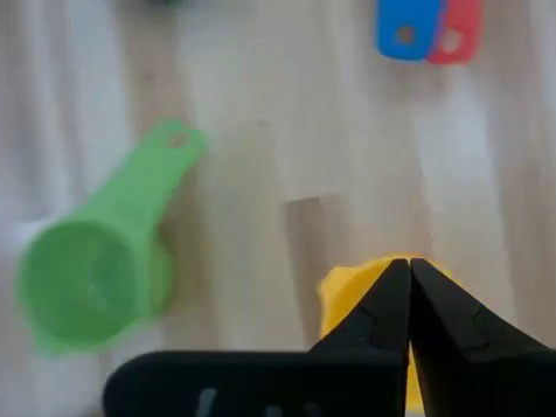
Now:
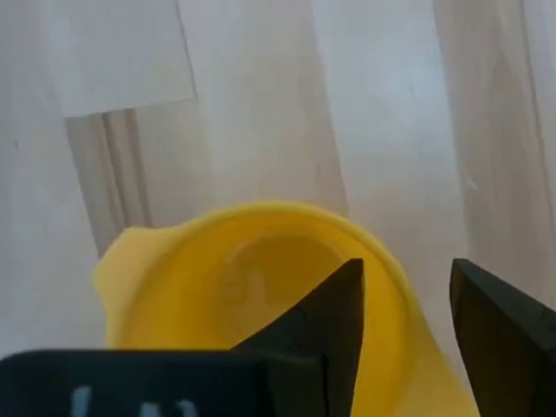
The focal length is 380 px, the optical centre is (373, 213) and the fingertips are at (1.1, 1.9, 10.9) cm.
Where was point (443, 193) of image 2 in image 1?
[494, 250]
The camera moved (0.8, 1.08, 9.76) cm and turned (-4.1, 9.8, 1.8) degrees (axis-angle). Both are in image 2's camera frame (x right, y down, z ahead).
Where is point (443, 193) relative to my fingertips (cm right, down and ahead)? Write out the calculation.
Match in image 1: (494, 250)
Lens distortion: small
With the camera's turn undone = (494, 250) rotated by (4.1, -9.8, -1.8) degrees = (426, 219)
Disparity in y = 219 - 193 = 26 px
Pixels from centre = 219 - 213 = 6 px
Depth = (focal length × move down - pixels from centre × move ahead) / disparity = (380 × 1.08 - 6 × 9.76) / 26 = (410.4 - 58.56) / 26 = 351.84 / 26 = 13.5 cm
Right of the camera = (x - centre x) × depth / focal length = (443 - 373) × 13.5 / 380 = 2.5 cm
Down from the camera = (y - centre y) × depth / focal length = (193 - 213) × 13.5 / 380 = -0.7 cm
From the fingertips = (right, down, depth) - fingertips = (2.5, -0.7, 13.5) - (1.1, 1.9, 10.9) = (1.4, -2.6, 2.6) cm
Between the fingers? no
